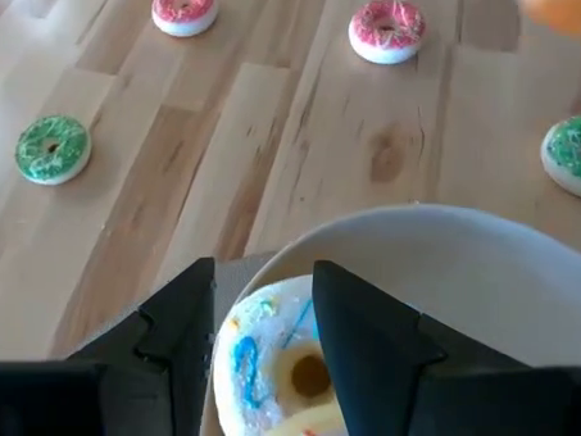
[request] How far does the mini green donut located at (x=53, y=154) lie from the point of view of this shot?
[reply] Along the camera's viewing axis, the mini green donut located at (x=53, y=154) is 26.0 cm out.
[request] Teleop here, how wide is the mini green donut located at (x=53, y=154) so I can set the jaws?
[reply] The width across the mini green donut located at (x=53, y=154) works out to 4.9 cm.
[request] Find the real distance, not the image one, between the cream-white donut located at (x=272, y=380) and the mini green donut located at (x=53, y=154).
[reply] As the crow flies, the cream-white donut located at (x=272, y=380) to the mini green donut located at (x=53, y=154) is 19.2 cm.
